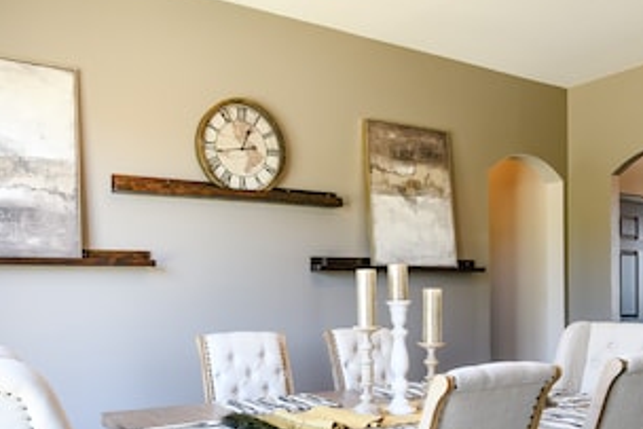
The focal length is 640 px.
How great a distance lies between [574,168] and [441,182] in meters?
1.51

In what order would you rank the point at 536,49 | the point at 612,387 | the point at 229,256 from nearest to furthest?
the point at 612,387 < the point at 229,256 < the point at 536,49

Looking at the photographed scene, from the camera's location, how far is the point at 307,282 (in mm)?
3875

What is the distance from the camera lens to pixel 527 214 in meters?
5.86

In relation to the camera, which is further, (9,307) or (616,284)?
(616,284)

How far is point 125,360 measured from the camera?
125 inches

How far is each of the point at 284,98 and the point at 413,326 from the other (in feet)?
5.61

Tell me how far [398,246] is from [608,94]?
2.26 metres

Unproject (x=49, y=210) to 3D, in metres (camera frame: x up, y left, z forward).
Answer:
(0.01, 1.32, 2.99)

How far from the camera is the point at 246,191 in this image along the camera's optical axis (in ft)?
12.0

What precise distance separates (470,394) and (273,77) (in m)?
2.75

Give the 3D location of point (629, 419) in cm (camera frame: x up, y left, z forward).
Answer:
(-64, -93, 197)

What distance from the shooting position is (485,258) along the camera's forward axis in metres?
4.76

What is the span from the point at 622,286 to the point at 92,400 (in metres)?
4.63

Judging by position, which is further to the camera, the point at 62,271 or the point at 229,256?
the point at 229,256

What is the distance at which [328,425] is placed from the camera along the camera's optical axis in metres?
2.06

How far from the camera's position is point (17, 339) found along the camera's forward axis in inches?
113

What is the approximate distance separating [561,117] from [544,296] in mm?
1482

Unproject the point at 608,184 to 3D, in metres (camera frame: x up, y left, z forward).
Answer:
(0.20, -2.19, 5.18)

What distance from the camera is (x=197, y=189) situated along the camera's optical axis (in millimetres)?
3473

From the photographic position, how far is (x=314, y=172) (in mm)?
3998

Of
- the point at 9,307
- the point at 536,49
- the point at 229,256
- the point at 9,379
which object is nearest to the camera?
the point at 9,379
